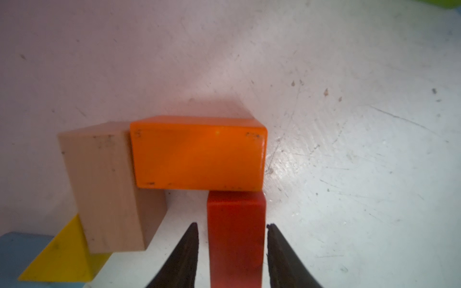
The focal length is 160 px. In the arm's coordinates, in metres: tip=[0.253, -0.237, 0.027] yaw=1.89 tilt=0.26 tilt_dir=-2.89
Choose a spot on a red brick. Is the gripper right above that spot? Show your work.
Red brick: pixel (235, 239)
Spot straight below the gripper: (231, 232)
Error right in the picture ≈ 0.002 m
Error up in the picture ≈ 0.010 m (as if seen from straight overhead; perspective puts the point's pixel below the landing spot)
Picture right, in the arm's axes = (cos(yaw), sin(yaw)) = (cos(1.89), sin(1.89)) = (-0.314, 0.949)
Picture up, in the arm's axes = (-sin(yaw), cos(yaw)) = (-0.949, -0.314)
Move = error right × picture right + error up × picture up = 0.002 × (-0.314, 0.949) + 0.010 × (-0.949, -0.314) = (-0.010, -0.001) m
New position = tip + move = (0.253, -0.237) + (-0.010, -0.001) = (0.243, -0.238) m
Distance to move = √((-0.010)² + (-0.001)²) = 0.010 m
Lined up (within 0.02 m)? 0.010 < 0.02, so yes
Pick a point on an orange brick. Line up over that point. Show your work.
Orange brick: pixel (198, 154)
Spot straight below the gripper: (231, 232)
Error right in the picture ≈ -0.014 m
Error up in the picture ≈ 0.049 m
Picture right, in the arm's axes = (cos(yaw), sin(yaw)) = (cos(1.89), sin(1.89)) = (-0.314, 0.949)
Picture up, in the arm's axes = (-sin(yaw), cos(yaw)) = (-0.949, -0.314)
Move = error right × picture right + error up × picture up = -0.014 × (-0.314, 0.949) + 0.049 × (-0.949, -0.314) = (-0.042, -0.029) m
New position = tip + move = (0.253, -0.237) + (-0.042, -0.029) = (0.211, -0.266) m
Distance to move = √((-0.042)² + (-0.029)²) = 0.051 m
Lined up before moving (within 0.02 m)? 0.051 ≥ 0.02, so no
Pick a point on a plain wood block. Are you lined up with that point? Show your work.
Plain wood block: pixel (104, 179)
Spot straight below the gripper: (231, 232)
Error right in the picture ≈ -0.058 m
Error up in the picture ≈ 0.037 m
Picture right, in the arm's axes = (cos(yaw), sin(yaw)) = (cos(1.89), sin(1.89)) = (-0.314, 0.949)
Picture up, in the arm's axes = (-sin(yaw), cos(yaw)) = (-0.949, -0.314)
Move = error right × picture right + error up × picture up = -0.058 × (-0.314, 0.949) + 0.037 × (-0.949, -0.314) = (-0.017, -0.067) m
New position = tip + move = (0.253, -0.237) + (-0.017, -0.067) = (0.236, -0.304) m
Distance to move = √((-0.017)² + (-0.067)²) = 0.069 m
Lined up (within 0.02 m)? 0.069 ≥ 0.02, so no
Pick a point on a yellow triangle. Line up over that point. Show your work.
Yellow triangle: pixel (64, 254)
Spot straight below the gripper: (231, 232)
Error right in the picture ≈ -0.087 m
Error up in the picture ≈ -0.002 m
Picture right, in the arm's axes = (cos(yaw), sin(yaw)) = (cos(1.89), sin(1.89)) = (-0.314, 0.949)
Picture up, in the arm's axes = (-sin(yaw), cos(yaw)) = (-0.949, -0.314)
Move = error right × picture right + error up × picture up = -0.087 × (-0.314, 0.949) + (-0.002) × (-0.949, -0.314) = (0.029, -0.082) m
New position = tip + move = (0.253, -0.237) + (0.029, -0.082) = (0.282, -0.319) m
Distance to move = √(0.029² + (-0.082)²) = 0.087 m
Lined up before moving (within 0.02 m)? 0.087 ≥ 0.02, so no
